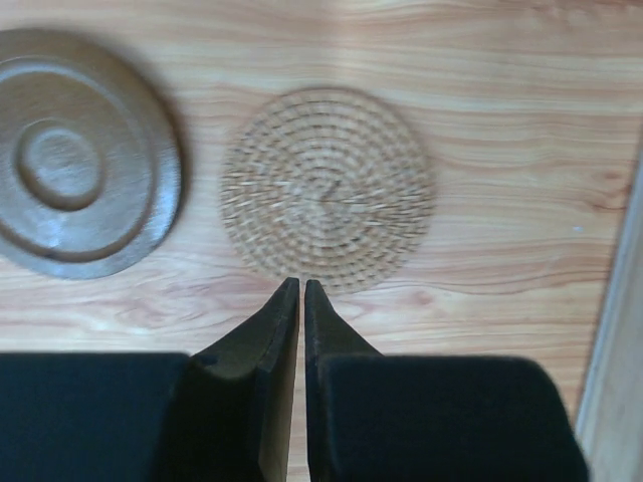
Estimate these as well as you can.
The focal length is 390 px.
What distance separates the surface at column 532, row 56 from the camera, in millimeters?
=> 169 millimeters
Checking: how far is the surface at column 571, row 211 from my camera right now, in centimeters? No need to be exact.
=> 19 centimeters
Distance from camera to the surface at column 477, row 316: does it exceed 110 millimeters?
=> yes
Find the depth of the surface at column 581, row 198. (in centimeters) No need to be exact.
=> 19 centimeters
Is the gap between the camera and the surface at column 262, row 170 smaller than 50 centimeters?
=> yes
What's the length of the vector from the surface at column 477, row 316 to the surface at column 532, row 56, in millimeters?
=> 127 millimeters
